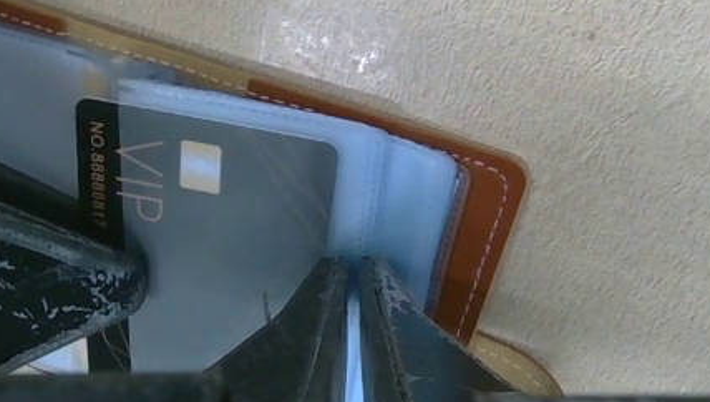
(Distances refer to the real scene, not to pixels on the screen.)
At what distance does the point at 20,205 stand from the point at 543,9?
0.354 feet

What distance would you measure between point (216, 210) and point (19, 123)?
52 mm

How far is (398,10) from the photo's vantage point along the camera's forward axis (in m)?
0.131

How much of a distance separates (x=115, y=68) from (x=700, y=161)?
4.55 inches

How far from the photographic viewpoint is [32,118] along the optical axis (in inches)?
6.31

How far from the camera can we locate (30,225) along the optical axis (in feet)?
0.436

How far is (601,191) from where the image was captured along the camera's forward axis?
13.4 cm

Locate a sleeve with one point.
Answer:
(226, 210)

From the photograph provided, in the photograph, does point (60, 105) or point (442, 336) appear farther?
point (60, 105)

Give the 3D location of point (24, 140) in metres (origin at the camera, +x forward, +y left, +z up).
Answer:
(0.164, 0.076, 0.014)

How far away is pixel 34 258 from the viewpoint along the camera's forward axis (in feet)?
0.447

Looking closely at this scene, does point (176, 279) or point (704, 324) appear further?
point (176, 279)

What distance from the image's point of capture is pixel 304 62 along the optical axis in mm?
142

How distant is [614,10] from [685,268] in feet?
0.167

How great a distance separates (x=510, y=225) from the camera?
5.60 inches

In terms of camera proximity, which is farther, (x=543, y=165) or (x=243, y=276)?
(x=243, y=276)

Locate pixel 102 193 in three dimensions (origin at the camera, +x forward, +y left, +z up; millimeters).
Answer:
(156, 54, 2)

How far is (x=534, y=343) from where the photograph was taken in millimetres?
154
